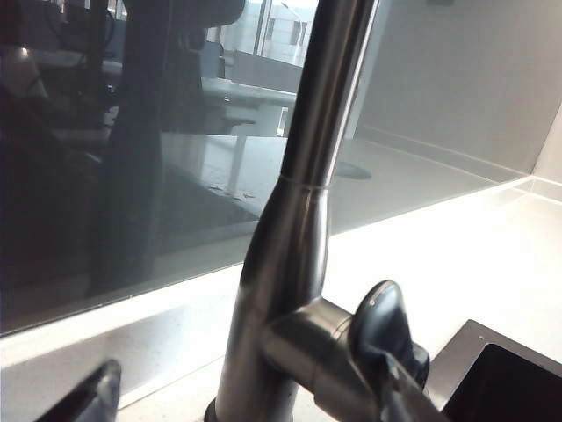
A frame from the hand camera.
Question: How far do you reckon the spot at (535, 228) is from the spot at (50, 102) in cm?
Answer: ~91.3 centimetres

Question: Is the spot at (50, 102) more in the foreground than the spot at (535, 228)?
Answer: yes

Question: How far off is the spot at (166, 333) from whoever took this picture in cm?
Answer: The depth is 22.5 centimetres.

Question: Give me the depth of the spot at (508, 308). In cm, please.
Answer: Close to 44.3 centimetres.

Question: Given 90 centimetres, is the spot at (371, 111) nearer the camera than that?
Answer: yes

